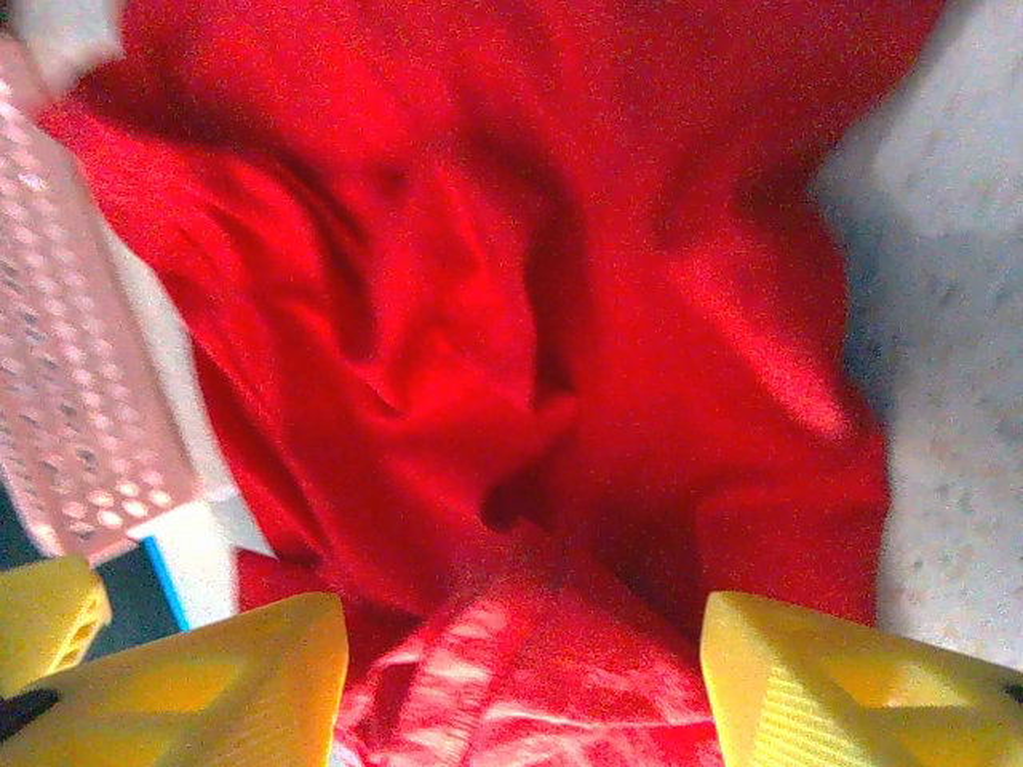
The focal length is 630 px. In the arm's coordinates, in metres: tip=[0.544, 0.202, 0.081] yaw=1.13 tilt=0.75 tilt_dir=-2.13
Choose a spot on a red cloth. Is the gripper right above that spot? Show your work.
Red cloth: pixel (499, 264)
Where the gripper would land: (703, 480)
Offset right in the picture ≈ -0.037 m
Offset up in the picture ≈ 0.044 m
Picture right, in the arm's axes = (cos(yaw), sin(yaw)) = (cos(1.13), sin(1.13)) = (0.427, 0.904)
Picture up, in the arm's axes = (-sin(yaw), cos(yaw)) = (-0.904, 0.427)
Move = offset right * picture right + offset up * picture up = -0.037 * (0.427, 0.904) + 0.044 * (-0.904, 0.427) = (-0.056, -0.015) m
New position = tip + move = (0.544, 0.202) + (-0.056, -0.015) = (0.488, 0.187) m
Length of the move = sqrt((-0.056)^2 + (-0.015)^2) = 0.058 m
Lined up (within 0.02 m)? 0.058 >= 0.02, so no
